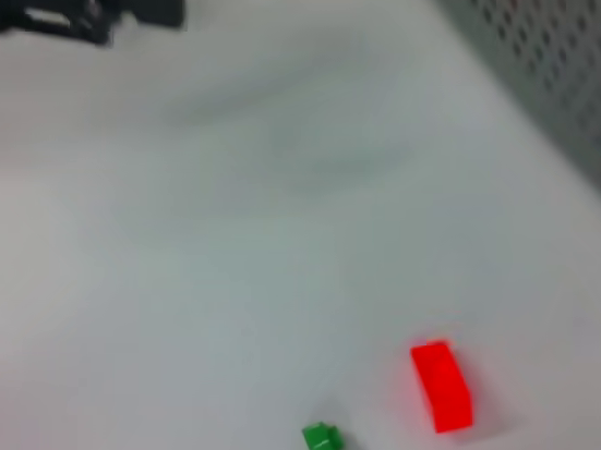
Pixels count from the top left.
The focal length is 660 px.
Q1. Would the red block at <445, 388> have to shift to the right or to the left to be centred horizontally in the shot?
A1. left

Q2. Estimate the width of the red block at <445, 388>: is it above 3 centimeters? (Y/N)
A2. N.

